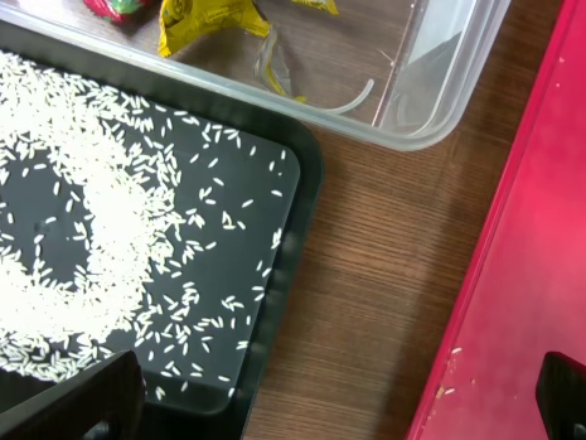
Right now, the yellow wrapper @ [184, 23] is 16.4 centimeters from the gripper tips.
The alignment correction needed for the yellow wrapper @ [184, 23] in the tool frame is 6.9 centimeters to the left and 7.5 centimeters up.
